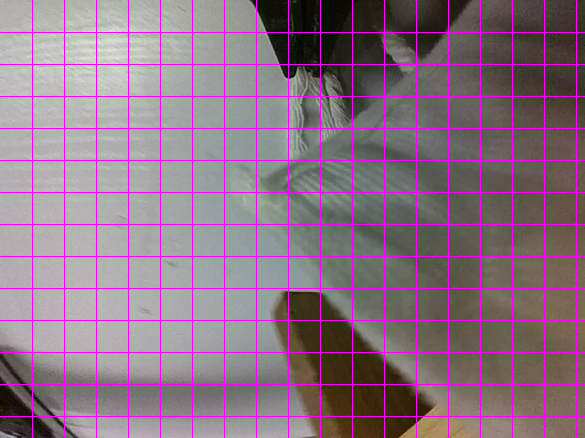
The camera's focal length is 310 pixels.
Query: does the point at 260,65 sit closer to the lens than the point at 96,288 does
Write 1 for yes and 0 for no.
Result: 1
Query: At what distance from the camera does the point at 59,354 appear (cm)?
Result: 14.7 centimetres
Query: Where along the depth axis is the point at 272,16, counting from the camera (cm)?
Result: 6.0 centimetres
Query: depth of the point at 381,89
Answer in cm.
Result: 10.6 centimetres
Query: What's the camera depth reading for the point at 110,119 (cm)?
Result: 9.2 centimetres
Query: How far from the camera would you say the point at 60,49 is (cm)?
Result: 7.3 centimetres
